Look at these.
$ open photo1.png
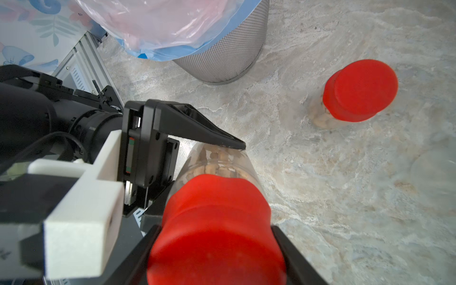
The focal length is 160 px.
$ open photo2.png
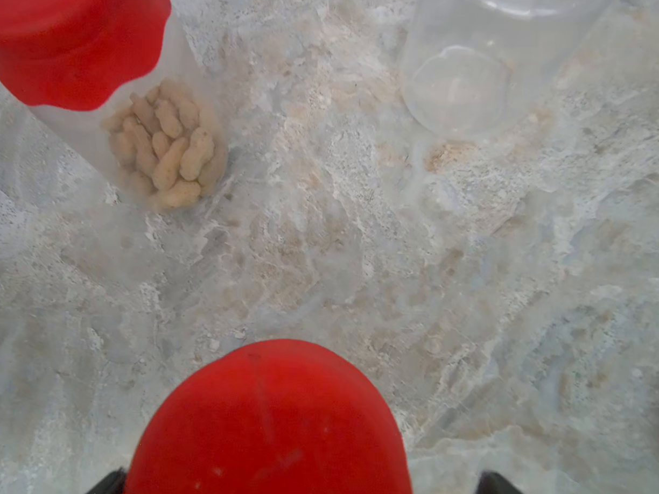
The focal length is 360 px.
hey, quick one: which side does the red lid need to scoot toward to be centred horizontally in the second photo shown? right
